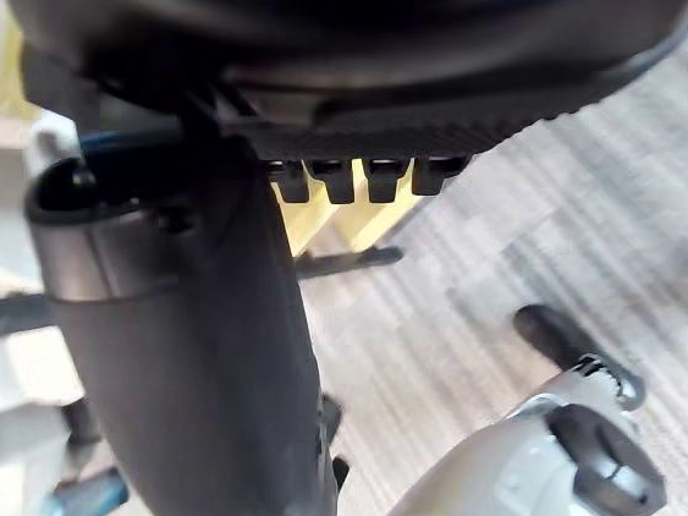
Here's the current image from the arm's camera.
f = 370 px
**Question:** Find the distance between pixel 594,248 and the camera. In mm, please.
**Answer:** 524 mm

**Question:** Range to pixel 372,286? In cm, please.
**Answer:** 72.2 cm

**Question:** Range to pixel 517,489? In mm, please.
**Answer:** 208 mm

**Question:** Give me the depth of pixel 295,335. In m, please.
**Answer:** 0.071 m

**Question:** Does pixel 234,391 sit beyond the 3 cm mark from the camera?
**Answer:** yes

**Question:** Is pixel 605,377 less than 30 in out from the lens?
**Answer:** yes

